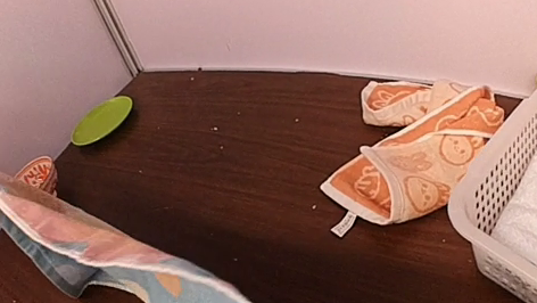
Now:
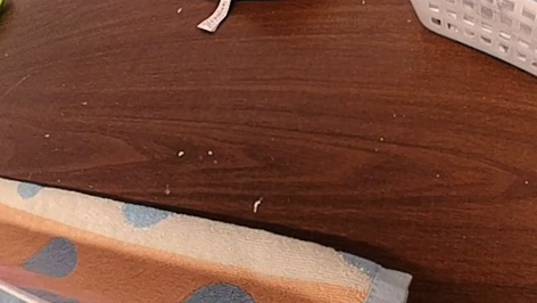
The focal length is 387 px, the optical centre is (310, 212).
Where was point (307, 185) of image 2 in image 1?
out of view
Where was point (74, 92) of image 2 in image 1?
[223, 245]
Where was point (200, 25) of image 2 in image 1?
[332, 229]
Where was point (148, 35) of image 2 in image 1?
[289, 221]
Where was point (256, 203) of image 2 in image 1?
out of view
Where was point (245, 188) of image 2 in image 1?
out of view
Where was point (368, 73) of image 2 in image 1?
[440, 296]
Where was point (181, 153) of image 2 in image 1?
out of view
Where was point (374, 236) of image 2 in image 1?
out of view
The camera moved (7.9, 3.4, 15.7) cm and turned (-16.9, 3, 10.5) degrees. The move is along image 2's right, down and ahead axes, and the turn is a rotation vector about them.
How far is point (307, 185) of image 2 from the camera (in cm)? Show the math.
Same point in image 1: out of view, so can't triangulate
Estimated depth ≈ 20.4 cm
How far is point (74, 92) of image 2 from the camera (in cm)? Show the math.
Same point in image 1: (223, 245)
Lens distortion: too large to triangulate
Estimated depth ≈ 28.9 cm
